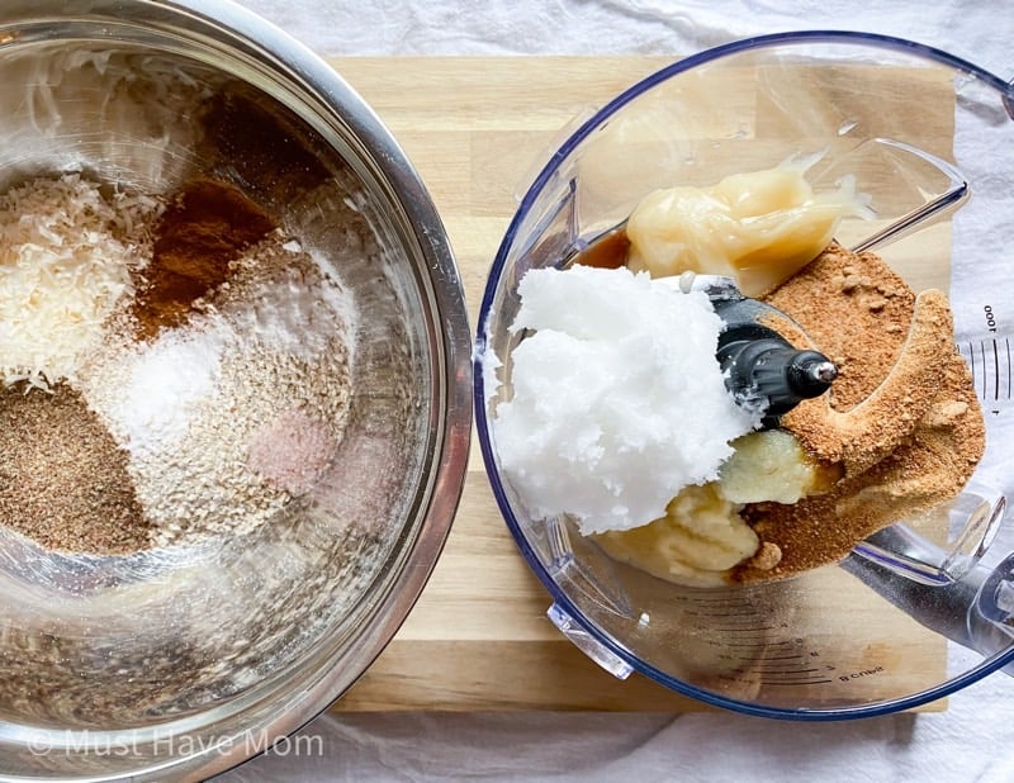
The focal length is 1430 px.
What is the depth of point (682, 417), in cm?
40.2
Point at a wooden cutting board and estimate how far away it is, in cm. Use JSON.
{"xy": [479, 554], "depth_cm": 49.3}
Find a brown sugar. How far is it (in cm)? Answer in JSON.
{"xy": [871, 411], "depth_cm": 43.1}
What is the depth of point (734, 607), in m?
0.460
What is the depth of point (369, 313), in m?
0.479
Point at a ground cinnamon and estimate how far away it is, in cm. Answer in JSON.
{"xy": [195, 251], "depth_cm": 49.5}
